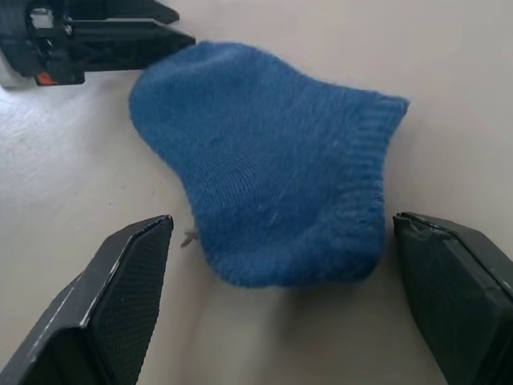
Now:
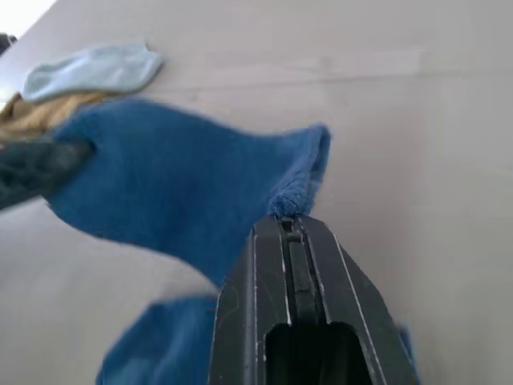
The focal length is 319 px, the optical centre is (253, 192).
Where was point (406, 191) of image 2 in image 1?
[492, 44]
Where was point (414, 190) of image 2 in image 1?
[503, 43]
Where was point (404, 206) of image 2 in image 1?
[487, 59]
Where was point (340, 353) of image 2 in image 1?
on the gripper
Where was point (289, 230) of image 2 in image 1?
on the gripper
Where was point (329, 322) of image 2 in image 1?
on the gripper
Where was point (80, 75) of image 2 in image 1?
out of view
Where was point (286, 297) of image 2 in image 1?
on the gripper
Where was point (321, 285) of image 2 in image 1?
on the gripper
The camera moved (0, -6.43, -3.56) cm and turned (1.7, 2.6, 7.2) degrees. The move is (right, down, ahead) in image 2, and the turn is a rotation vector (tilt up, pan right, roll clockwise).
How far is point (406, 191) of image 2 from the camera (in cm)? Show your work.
Match in image 1: (492, 44)
Lens distortion: small
Without the rotation = (492, 44) rotated by (-1.7, -2.6, -7.2) degrees = (448, 33)
Parallax in y = 33 - 191 = -158 px
Pixels from centre = 33 - 192 = -159 px
Depth = (focal length · move down - pixels from centre · move ahead) / parallax = (319 · (-6.43) - (-159) · (-3.56)) / (-158) = (-2051.17 - 566.04) / (-158) = -2617.21 / (-158) = 16.6 cm
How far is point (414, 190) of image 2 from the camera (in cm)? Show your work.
Match in image 1: (503, 43)
Lens distortion: small
Without the rotation = (503, 43) rotated by (-1.7, -2.6, -7.2) degrees = (458, 31)
Parallax in y = 31 - 190 = -159 px
Pixels from centre = 31 - 192 = -161 px
Depth = (focal length · move down - pixels from centre · move ahead) / parallax = (319 · (-6.43) - (-161) · (-3.56)) / (-159) = (-2051.17 - 573.16) / (-159) = -2624.33 / (-159) = 16.5 cm
